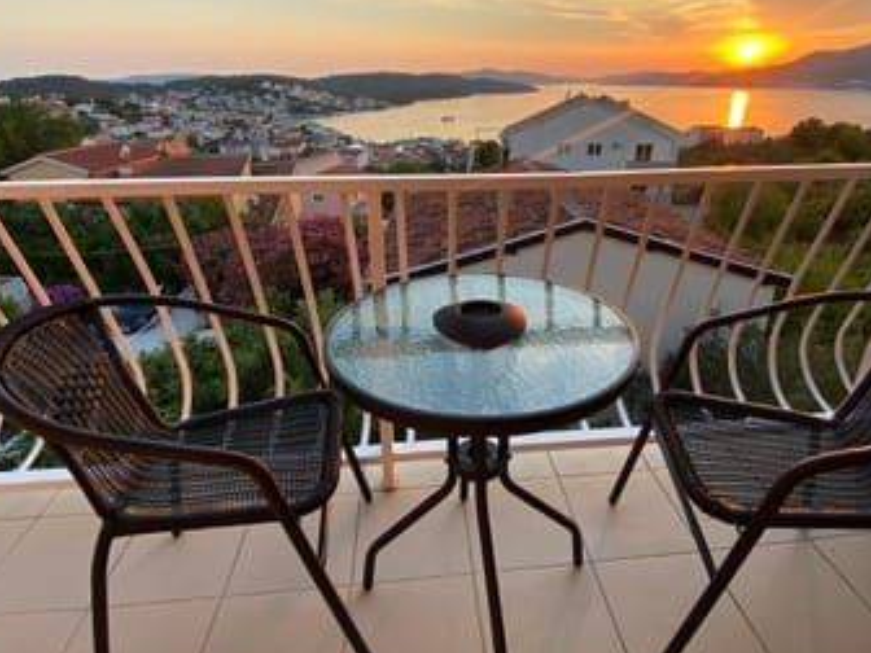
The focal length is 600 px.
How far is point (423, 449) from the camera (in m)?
1.34
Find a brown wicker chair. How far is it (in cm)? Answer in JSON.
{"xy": [833, 421], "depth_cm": 108.9}
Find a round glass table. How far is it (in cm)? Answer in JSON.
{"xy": [480, 384], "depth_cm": 90.8}
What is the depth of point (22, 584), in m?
1.10
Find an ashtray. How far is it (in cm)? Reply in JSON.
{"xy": [480, 322], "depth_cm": 100.2}
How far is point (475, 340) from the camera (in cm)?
98.4
